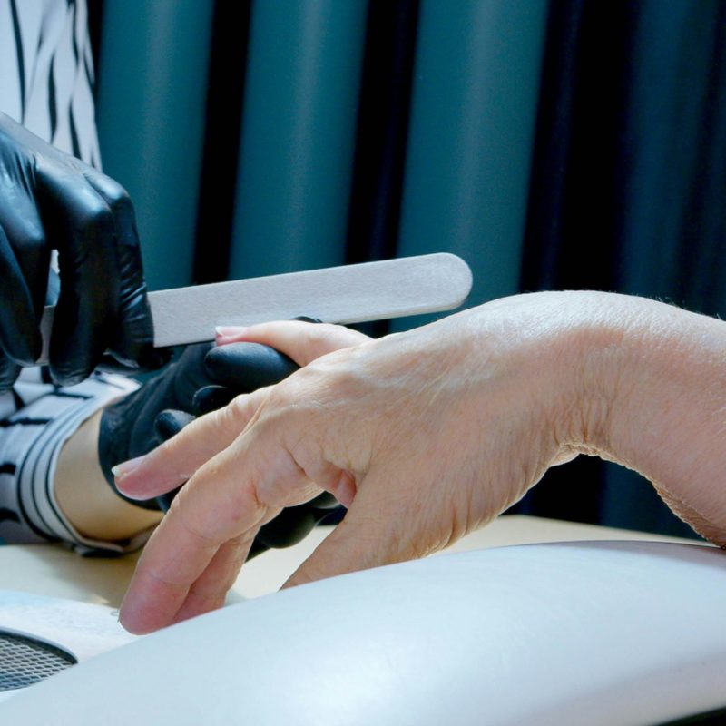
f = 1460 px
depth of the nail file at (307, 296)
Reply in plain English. From the viewpoint of this photo, the nail file at (307, 296) is 54.4 cm away.
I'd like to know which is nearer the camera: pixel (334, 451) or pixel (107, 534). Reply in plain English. Looking at pixel (334, 451) and pixel (107, 534), the camera sits closer to pixel (334, 451).
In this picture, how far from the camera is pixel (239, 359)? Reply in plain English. Pixel (239, 359) sits 55.3 cm from the camera.
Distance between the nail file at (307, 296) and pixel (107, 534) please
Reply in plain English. The 3D distance between the nail file at (307, 296) and pixel (107, 534) comes to 23.1 cm.
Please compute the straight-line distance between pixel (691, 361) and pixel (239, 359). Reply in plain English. The distance from pixel (691, 361) to pixel (239, 359) is 19.7 cm.
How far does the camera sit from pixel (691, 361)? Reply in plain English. Pixel (691, 361) appears at a camera distance of 41.5 cm.
